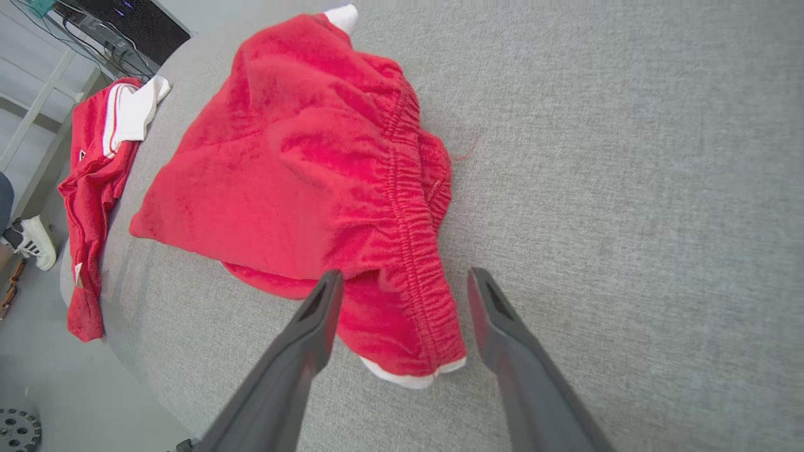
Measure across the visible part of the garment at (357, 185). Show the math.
True size ≈ 12.4 cm
Edge pixels: (293, 297), (413, 89)
Size in the image = √((413 − 293)² + (297 − 89)²) = 240 px
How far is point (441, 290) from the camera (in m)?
0.122
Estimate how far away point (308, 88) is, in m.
0.135
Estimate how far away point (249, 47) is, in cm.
15.3
